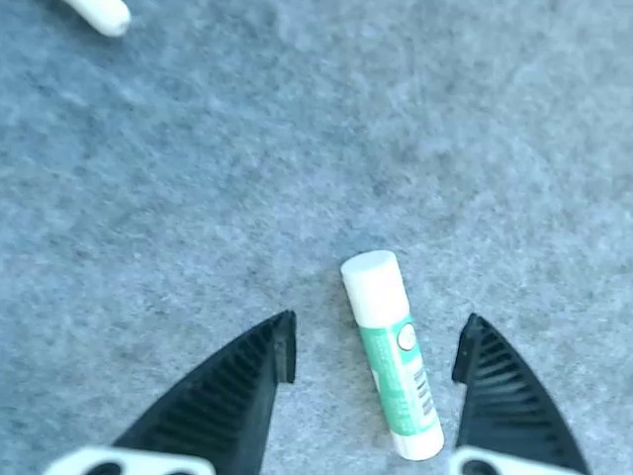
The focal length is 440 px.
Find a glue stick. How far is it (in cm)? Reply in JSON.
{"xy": [391, 357], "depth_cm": 15.9}
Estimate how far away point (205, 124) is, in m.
0.146
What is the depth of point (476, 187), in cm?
16.6
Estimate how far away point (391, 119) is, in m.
0.156
